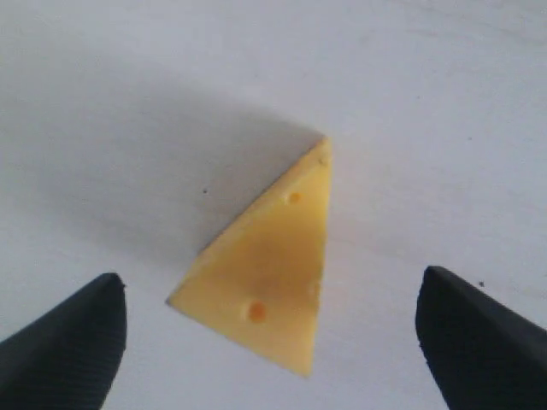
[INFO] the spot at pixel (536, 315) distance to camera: 15.0 centimeters.
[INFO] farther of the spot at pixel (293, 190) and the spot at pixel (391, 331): The spot at pixel (391, 331).
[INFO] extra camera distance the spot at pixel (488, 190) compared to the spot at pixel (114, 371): 3.1 centimeters.
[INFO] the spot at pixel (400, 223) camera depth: 14.9 centimeters.
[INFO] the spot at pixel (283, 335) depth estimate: 12.8 centimeters.
